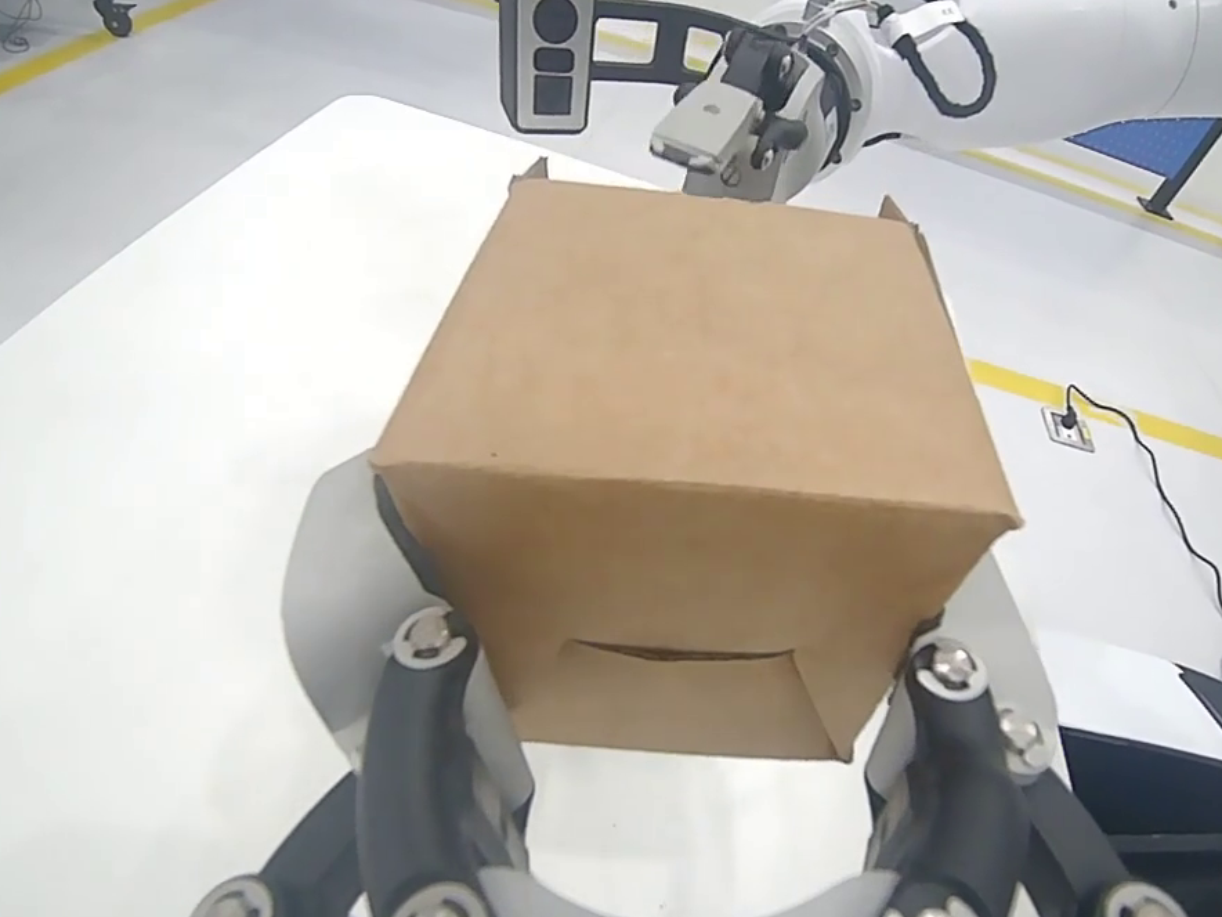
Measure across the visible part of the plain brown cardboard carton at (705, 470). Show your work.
Real size ≈ 8.3 cm
Opposite edges: (382, 438), (1012, 501)
Apparent size = √((1012 − 382)² + (501 − 438)²) = 633 px
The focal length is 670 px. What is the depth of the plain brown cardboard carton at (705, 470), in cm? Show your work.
Distance from the camera = focal length × real size / apparent size = 670 × 8.3 / 633 = 8.8 cm
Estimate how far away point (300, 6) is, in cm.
215.7
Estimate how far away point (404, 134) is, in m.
0.557
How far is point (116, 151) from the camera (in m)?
1.446
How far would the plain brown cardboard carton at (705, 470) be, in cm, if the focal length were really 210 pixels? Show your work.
Distance from the camera = focal length × real size / apparent size = 210 × 8.3 / 633 = 2.8 cm
